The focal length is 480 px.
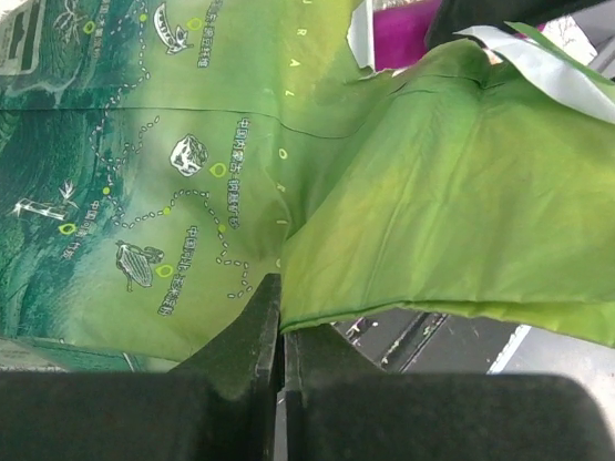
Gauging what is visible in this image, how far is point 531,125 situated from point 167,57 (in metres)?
0.124

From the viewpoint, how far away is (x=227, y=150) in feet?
0.522

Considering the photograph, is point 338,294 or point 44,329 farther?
point 44,329

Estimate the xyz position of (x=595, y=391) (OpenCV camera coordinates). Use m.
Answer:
(0.266, 0.149, 0.448)

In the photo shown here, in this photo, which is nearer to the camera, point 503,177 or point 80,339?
point 503,177

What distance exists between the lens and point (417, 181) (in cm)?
11.7

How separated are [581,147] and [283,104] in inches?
3.77

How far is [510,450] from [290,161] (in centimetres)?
14.0

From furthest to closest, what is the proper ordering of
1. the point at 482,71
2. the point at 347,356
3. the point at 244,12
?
the point at 244,12 → the point at 482,71 → the point at 347,356

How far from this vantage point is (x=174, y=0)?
17.8 centimetres

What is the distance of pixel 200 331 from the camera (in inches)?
5.69

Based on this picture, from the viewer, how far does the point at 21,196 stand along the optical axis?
155mm

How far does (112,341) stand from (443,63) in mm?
127

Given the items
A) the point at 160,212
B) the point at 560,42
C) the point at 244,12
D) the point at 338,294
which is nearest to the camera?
the point at 338,294

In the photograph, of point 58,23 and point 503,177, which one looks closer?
point 503,177

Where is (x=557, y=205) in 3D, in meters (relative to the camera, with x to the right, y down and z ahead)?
(0.056, -0.006, 0.108)

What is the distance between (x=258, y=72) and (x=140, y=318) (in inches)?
3.68

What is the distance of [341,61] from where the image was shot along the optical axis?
0.179 m

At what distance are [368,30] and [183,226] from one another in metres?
0.103

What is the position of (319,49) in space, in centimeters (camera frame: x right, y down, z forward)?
(0.4, -6.9, 18.0)

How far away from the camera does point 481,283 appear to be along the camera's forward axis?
10.4 cm

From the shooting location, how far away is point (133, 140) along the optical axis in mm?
161

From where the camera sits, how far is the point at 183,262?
15.2 centimetres
